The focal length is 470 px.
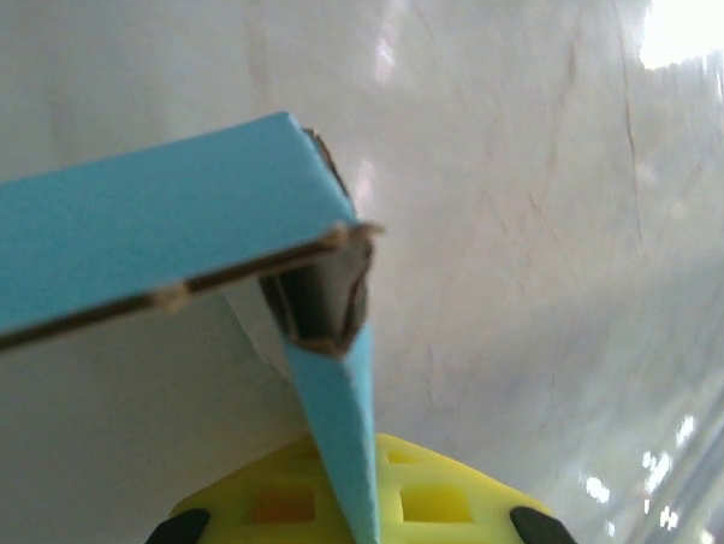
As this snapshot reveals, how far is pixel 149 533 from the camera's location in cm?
9.8

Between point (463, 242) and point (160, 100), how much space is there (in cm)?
6.6

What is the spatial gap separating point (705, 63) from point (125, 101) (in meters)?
0.131

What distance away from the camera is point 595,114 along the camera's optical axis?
10.7cm

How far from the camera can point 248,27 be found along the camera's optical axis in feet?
0.215

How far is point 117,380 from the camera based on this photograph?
7.9cm

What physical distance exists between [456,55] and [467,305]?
0.056 metres

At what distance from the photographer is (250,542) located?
0.188 feet

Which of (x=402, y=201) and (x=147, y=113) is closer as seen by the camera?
(x=147, y=113)

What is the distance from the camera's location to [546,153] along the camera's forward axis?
0.105m

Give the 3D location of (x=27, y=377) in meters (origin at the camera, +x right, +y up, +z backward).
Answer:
(-0.052, -0.016, -0.072)

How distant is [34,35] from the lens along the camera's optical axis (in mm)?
55

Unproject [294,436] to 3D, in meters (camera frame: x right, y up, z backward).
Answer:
(-0.015, -0.037, -0.106)

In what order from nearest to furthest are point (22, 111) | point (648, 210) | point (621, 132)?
point (22, 111), point (621, 132), point (648, 210)

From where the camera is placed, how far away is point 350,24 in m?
0.072

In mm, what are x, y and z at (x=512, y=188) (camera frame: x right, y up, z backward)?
(33, 18, -104)

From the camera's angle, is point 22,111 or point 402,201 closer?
point 22,111

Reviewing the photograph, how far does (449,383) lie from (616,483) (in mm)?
159

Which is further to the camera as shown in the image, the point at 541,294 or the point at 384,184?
the point at 541,294

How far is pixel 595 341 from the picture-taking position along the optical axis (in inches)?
6.03

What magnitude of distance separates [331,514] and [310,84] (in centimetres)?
6.2

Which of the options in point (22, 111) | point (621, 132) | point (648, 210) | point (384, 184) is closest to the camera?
point (22, 111)

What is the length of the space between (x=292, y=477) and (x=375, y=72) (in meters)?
0.066
